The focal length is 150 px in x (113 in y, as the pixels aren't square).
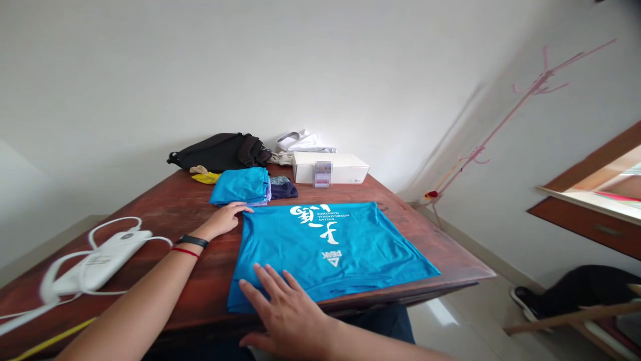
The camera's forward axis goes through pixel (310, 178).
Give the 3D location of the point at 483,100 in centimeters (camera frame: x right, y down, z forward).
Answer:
(119.9, -71.4, 107.0)

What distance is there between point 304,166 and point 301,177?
7.1 centimetres

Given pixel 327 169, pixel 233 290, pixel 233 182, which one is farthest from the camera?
pixel 327 169

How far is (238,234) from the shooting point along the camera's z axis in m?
0.433

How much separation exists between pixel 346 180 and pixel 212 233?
1.840 feet

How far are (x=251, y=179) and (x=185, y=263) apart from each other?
359 millimetres

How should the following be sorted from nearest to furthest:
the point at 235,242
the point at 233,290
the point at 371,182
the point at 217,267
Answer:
1. the point at 233,290
2. the point at 217,267
3. the point at 235,242
4. the point at 371,182

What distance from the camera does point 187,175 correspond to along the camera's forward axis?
2.271 feet

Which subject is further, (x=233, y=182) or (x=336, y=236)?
(x=233, y=182)

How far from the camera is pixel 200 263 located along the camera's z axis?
13.41 inches

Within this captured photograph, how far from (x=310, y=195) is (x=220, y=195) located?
0.323m

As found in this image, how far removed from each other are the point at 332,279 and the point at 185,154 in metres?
0.854

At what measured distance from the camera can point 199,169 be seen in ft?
2.151

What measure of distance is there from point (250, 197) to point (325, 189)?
1.061ft

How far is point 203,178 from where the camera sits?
65.5 cm

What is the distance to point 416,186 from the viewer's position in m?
1.657

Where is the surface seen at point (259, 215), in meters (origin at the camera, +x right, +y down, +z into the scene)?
(-0.160, 0.156, 0.487)

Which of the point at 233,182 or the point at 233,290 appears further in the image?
the point at 233,182

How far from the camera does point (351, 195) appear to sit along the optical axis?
65.9 centimetres

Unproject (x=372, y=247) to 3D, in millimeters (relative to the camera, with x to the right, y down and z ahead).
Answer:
(167, 245, 417)

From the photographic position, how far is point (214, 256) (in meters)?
0.359

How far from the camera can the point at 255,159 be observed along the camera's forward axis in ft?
2.336

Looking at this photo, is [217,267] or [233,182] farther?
[233,182]
